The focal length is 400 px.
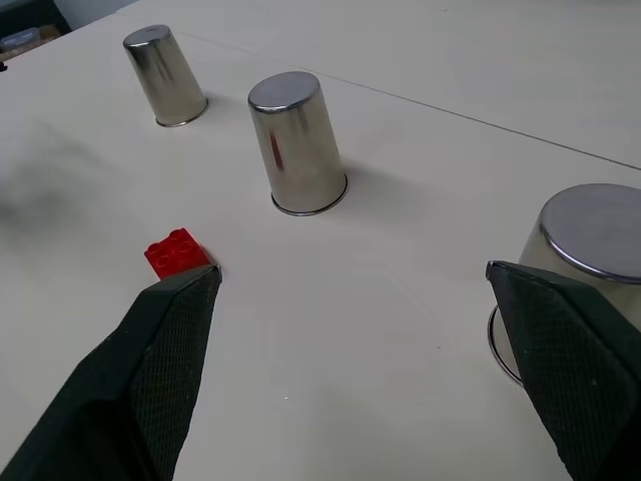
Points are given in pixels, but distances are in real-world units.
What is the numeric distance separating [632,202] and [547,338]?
0.295 ft

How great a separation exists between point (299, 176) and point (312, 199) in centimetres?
1.9

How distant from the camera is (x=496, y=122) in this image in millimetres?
292

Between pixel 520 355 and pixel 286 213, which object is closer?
pixel 520 355

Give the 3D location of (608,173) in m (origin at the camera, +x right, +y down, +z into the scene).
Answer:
(0.180, -0.041, 0.239)

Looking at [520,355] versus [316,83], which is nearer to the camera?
[520,355]

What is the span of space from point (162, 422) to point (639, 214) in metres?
0.15

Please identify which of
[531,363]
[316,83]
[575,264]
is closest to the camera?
[531,363]

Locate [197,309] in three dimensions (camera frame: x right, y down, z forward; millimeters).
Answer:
(-25, 15, 84)

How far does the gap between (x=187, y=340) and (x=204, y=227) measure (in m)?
0.21

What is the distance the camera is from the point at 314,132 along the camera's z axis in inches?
9.35

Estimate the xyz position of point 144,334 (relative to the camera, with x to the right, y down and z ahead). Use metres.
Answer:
(-0.028, 0.015, 0.064)

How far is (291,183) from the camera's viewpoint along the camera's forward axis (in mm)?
257

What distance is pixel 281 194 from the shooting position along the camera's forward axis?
0.879 feet

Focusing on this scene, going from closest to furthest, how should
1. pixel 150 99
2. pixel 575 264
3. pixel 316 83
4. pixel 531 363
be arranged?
pixel 531 363, pixel 575 264, pixel 316 83, pixel 150 99

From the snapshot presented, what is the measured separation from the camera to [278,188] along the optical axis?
266 mm

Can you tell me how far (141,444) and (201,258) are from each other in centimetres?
18.6

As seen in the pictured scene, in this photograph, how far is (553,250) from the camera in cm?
12.9

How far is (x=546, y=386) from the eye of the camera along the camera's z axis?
0.250 ft

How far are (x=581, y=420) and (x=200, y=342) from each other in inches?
2.88

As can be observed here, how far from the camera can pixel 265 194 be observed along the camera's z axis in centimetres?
29.1

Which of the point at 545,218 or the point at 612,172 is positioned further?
the point at 612,172

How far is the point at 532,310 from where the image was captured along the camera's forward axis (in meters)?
0.08
